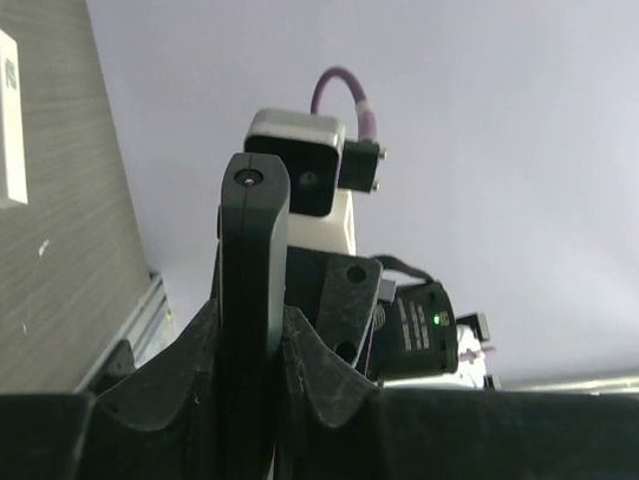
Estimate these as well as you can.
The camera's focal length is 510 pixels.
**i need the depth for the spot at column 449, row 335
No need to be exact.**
Looks like 30 centimeters.

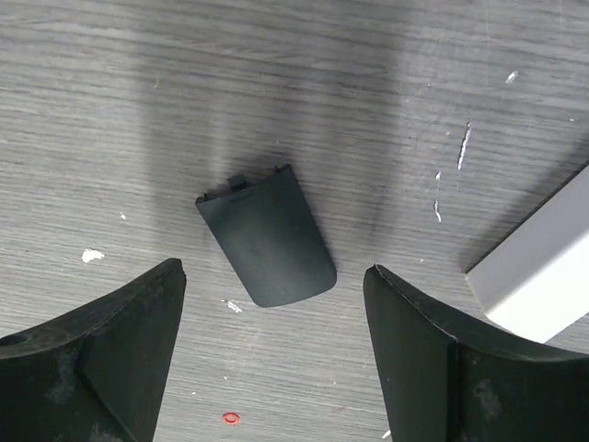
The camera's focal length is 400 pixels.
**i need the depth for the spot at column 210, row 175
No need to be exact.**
Looks like 15 centimeters.

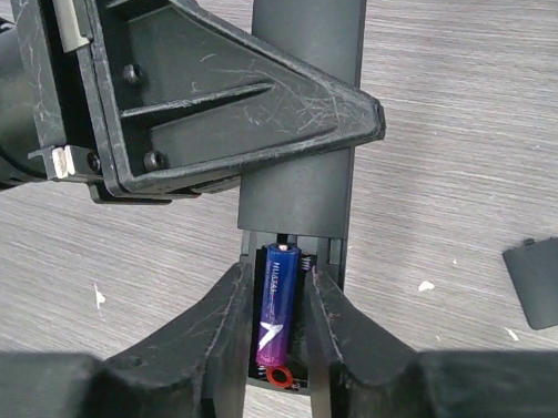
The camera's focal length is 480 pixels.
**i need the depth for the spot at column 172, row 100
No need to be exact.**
Looks like 16 centimeters.

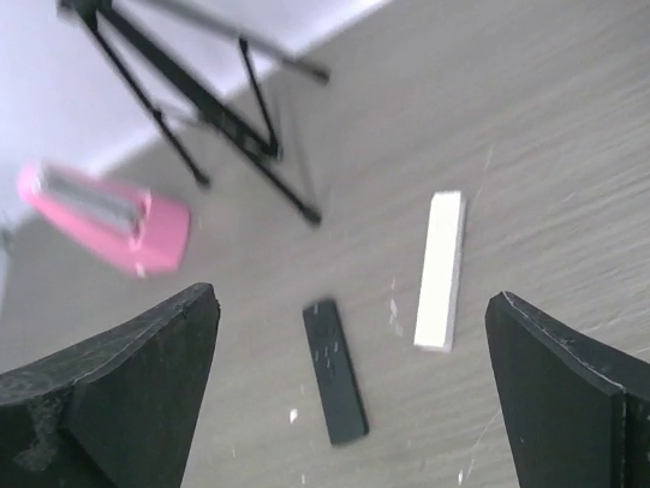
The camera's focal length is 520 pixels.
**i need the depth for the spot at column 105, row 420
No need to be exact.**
Looks like 9 centimeters.

